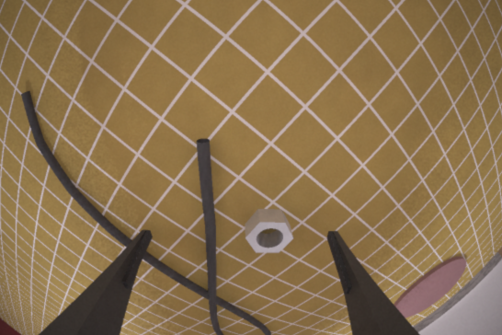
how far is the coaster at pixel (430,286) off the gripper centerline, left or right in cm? 17.6 right
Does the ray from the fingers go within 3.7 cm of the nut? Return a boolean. True
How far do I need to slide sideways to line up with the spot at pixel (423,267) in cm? 14.8 right
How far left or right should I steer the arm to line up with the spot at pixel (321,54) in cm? 3.4 right
